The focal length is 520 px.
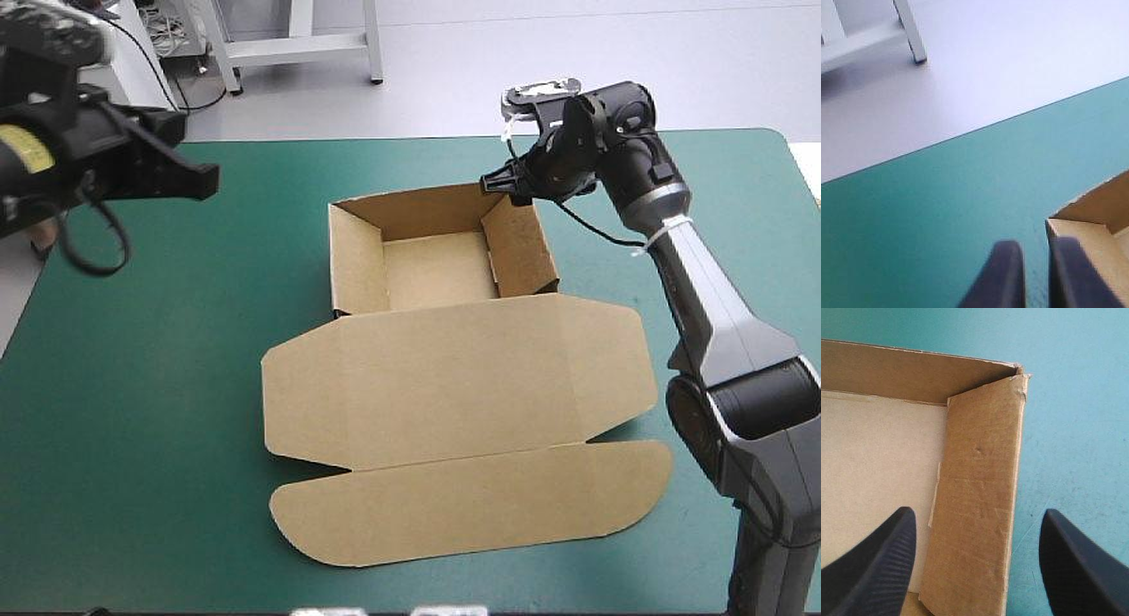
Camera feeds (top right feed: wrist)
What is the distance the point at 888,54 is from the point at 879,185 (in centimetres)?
130.7

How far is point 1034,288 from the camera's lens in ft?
1.96

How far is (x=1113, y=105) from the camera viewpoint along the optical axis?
0.75 meters

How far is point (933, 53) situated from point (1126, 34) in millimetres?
692

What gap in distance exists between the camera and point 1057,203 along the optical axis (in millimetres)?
662

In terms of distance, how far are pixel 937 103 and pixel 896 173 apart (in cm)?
99.6

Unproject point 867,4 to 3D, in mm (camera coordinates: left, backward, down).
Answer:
(454, -2291, -637)

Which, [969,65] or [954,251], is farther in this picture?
[969,65]

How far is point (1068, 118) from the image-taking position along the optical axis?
29.65 inches

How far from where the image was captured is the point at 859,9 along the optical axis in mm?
2277

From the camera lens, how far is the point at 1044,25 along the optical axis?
188.3 centimetres

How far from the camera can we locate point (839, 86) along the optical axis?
1.92 metres

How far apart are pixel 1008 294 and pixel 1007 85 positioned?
1647mm

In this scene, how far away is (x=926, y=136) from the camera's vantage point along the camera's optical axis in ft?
5.41

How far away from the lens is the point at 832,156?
1693 millimetres

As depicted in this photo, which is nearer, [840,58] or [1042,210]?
[1042,210]

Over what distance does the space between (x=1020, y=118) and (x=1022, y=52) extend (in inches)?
42.78

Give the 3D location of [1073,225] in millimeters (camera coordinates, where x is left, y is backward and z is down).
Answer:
(-102, -542, 75)

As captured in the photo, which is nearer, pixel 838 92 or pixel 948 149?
pixel 948 149

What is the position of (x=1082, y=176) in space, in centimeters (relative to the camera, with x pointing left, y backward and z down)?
(-14.1, -67.9, 3.0)

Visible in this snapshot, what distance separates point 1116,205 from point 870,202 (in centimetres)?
34.0
